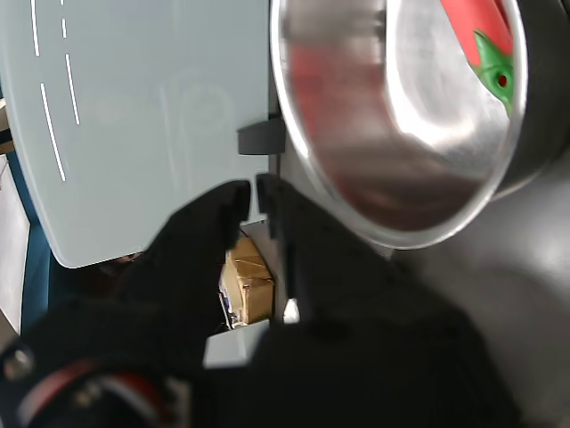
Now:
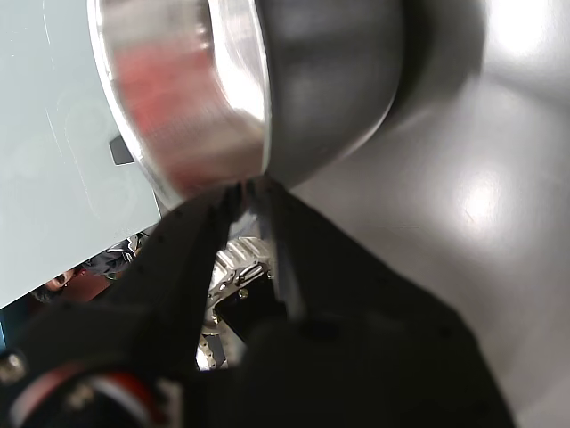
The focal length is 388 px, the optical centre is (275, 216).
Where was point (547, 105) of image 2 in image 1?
out of view
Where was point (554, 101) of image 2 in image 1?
out of view
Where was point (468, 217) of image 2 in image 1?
out of view
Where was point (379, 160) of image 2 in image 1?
[553, 204]
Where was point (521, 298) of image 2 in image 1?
out of view
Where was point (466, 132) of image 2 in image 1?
out of view
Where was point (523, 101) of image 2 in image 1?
out of view
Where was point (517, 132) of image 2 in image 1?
out of view
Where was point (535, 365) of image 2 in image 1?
out of view
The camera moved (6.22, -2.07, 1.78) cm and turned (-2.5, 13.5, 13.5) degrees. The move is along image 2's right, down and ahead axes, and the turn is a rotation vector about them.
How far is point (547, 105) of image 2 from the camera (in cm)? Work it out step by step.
Match in image 1: out of view, so can't triangulate
Estimated depth ≈ 11.7 cm
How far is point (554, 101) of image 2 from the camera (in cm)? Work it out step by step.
Match in image 1: out of view, so can't triangulate
Estimated depth ≈ 11.3 cm
